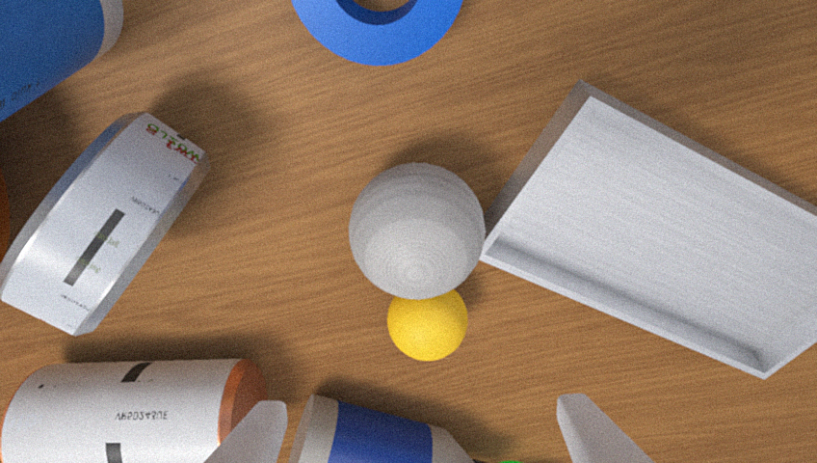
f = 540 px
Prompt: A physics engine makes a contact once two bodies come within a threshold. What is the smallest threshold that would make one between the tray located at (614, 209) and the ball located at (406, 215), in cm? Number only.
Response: 0.6

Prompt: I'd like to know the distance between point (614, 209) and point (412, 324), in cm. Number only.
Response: 10.6

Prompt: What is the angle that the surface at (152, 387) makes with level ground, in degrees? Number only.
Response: 85

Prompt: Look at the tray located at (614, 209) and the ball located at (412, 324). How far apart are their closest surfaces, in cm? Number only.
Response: 2.3

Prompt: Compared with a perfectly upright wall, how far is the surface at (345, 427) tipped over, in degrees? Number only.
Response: 4

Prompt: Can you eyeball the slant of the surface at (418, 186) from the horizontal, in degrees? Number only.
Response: 74

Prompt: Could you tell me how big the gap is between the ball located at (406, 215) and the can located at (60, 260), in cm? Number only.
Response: 5.7

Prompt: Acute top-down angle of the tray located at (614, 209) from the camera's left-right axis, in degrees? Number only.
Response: 26

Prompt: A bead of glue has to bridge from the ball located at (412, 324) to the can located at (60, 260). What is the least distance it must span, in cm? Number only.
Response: 10.4

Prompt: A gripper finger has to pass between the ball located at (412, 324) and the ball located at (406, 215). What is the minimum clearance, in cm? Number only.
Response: 1.2

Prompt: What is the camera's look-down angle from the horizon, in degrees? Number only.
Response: 54

